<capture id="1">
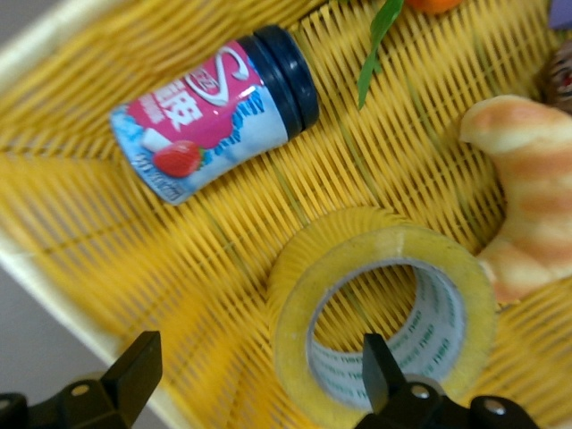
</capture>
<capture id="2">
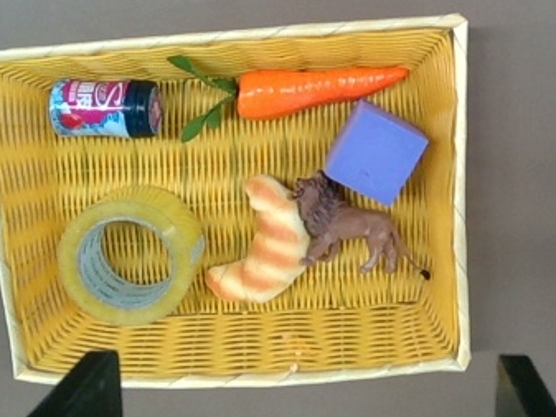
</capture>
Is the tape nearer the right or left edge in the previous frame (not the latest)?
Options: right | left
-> right
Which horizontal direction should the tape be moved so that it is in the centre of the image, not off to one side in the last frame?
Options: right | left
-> right
